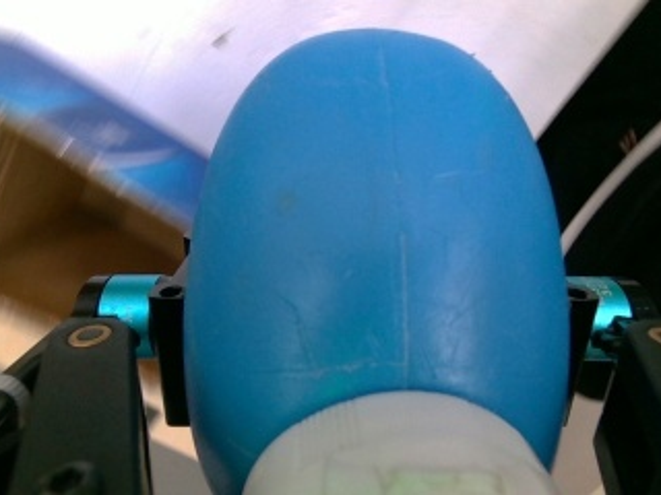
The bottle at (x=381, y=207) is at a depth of 0.07 m.
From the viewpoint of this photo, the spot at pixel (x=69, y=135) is 0.23 m away.
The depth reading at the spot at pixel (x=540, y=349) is 0.07 m.
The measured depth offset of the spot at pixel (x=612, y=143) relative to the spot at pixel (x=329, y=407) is 0.38 m.
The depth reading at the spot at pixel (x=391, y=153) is 0.07 m.
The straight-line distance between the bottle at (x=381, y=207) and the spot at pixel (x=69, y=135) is 0.22 m.
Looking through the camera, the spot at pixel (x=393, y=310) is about 0.06 m away.
